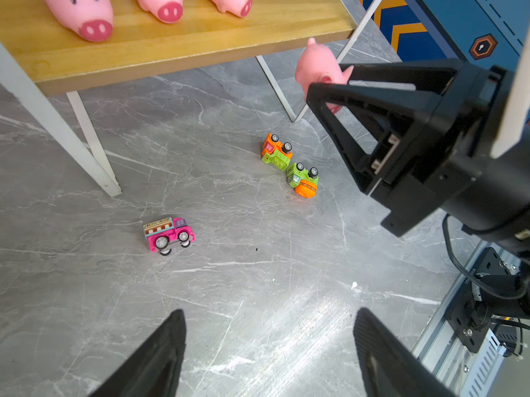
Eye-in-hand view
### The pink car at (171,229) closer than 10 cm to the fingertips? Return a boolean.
false

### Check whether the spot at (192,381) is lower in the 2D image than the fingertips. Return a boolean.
true

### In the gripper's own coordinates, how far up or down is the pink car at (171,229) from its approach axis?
5.6 cm down

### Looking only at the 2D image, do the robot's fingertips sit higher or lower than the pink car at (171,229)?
lower

